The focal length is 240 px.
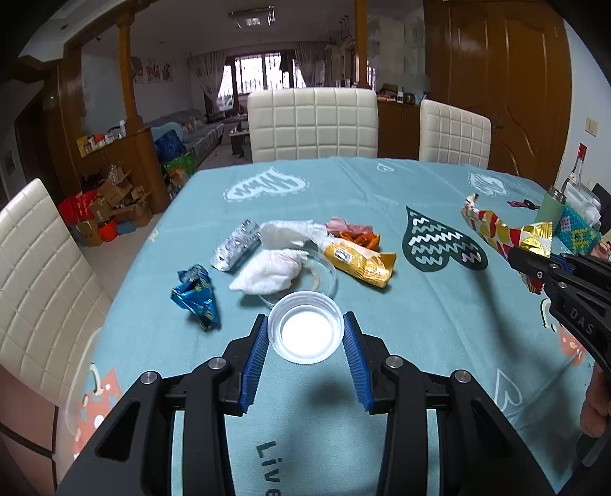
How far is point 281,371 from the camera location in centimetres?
18.0

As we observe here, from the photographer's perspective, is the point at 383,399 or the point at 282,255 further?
the point at 282,255

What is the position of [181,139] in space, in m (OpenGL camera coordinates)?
(-1.472, 1.422, -2.224)

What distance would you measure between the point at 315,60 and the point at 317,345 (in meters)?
6.027

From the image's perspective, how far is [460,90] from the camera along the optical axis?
1263mm

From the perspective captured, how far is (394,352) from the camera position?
18.8 cm

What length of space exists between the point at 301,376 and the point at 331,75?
530.4 cm

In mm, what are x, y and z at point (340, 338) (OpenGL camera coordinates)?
(18, -40, -115)

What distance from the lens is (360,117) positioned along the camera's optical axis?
608 millimetres

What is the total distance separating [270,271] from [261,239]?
0.173ft

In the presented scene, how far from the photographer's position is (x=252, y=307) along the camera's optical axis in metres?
0.232

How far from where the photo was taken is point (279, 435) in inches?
5.45

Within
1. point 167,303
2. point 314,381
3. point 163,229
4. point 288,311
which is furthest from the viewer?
point 163,229

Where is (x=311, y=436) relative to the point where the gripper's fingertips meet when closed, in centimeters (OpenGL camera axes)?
(0.5, -9.6, -0.7)

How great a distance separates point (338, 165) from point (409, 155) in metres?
1.748

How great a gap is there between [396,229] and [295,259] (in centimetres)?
17.3

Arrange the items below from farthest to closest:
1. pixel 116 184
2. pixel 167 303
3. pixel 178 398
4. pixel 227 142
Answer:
pixel 227 142 → pixel 116 184 → pixel 167 303 → pixel 178 398

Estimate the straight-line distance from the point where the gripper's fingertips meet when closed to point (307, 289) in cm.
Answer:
11.7

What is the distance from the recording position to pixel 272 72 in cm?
421.6

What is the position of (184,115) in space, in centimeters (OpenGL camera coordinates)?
(-245.4, 292.5, -362.5)

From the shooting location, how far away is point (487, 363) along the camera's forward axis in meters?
0.163

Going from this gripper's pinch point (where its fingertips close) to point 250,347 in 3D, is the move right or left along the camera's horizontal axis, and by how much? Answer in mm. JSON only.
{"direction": "left", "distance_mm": 23}

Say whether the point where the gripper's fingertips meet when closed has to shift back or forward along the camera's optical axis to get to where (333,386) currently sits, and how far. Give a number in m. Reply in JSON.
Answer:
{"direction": "forward", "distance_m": 0.038}

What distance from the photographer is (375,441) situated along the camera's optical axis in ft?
0.427

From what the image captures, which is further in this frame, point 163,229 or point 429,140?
point 429,140

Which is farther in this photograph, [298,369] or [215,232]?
[215,232]

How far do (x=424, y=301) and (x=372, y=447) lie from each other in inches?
6.27
